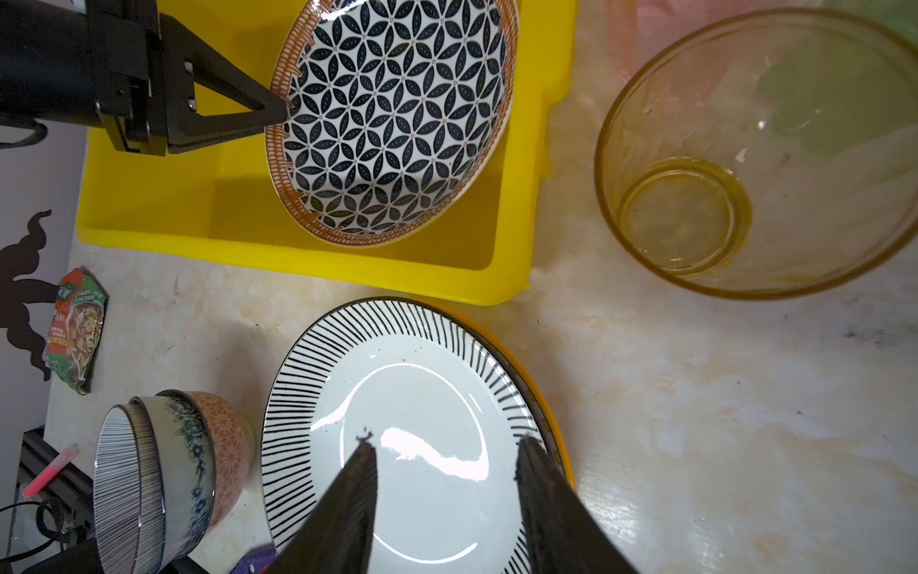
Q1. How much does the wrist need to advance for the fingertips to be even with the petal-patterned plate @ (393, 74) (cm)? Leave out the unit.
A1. 22.8

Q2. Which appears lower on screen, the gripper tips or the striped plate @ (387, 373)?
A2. the gripper tips

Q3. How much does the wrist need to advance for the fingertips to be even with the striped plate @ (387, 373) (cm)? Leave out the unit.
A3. 12.1

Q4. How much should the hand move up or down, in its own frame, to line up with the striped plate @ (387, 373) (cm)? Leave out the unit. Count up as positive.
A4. -8.2

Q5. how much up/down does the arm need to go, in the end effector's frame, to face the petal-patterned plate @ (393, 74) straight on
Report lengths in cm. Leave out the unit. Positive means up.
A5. 10.3

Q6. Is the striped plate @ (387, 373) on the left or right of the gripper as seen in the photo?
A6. left

